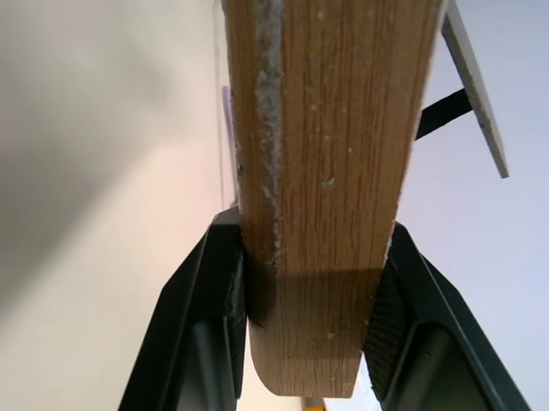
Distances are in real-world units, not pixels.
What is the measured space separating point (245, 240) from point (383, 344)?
0.034 metres

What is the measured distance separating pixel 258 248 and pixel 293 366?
0.140 ft

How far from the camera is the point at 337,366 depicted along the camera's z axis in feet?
0.287

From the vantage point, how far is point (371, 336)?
75 mm

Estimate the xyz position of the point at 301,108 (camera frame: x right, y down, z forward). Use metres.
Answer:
(0.005, -0.015, 0.054)

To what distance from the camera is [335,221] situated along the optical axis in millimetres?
60

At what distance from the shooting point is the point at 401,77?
0.173 ft

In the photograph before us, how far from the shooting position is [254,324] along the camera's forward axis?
0.080m

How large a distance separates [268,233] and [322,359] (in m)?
0.043

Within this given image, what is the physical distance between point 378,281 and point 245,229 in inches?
1.11

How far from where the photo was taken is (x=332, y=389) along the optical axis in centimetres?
9.5

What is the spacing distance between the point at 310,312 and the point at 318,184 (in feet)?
0.101

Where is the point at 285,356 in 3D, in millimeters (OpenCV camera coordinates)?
(4, 39, 86)

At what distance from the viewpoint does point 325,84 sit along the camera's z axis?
0.173 ft

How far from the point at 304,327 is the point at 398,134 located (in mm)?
47

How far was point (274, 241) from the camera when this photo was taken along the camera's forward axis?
0.205 feet

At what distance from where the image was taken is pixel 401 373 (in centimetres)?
6.2

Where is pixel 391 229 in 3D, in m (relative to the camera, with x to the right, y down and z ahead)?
(0.022, 0.005, 0.062)
